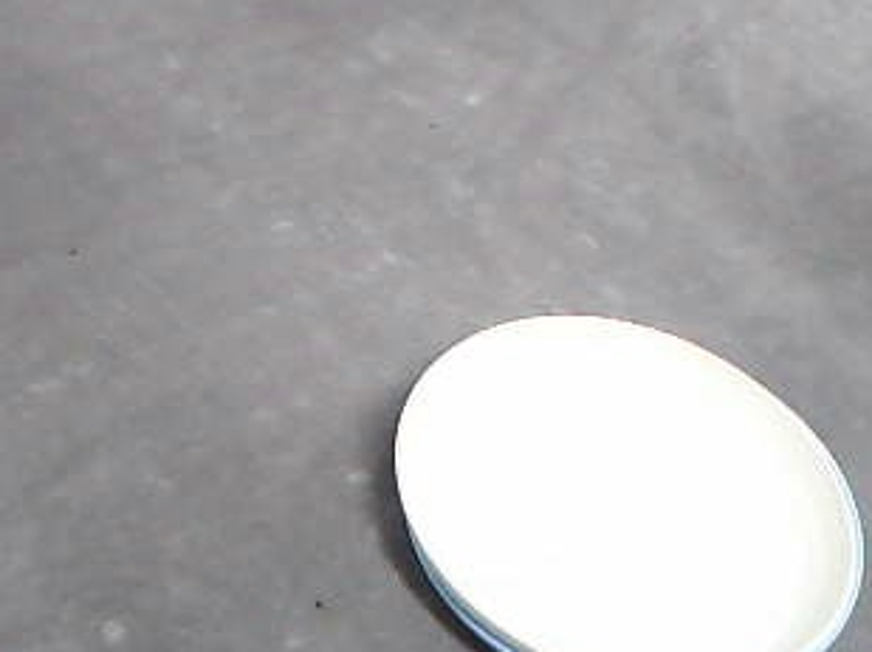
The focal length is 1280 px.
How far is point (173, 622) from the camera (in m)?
0.506
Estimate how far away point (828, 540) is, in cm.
55.4
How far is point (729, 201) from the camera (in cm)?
74.8
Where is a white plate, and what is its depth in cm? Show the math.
Position in the image: (627, 517)
Edge pixels: (408, 406), (842, 623)
Size in the image = √((842 − 408)² + (623 − 406)²) = 485 px
True size ≈ 20.2 cm
Depth = focal length × true size ÷ size in the image = 1280 × 20.2 ÷ 485 = 53.3 cm
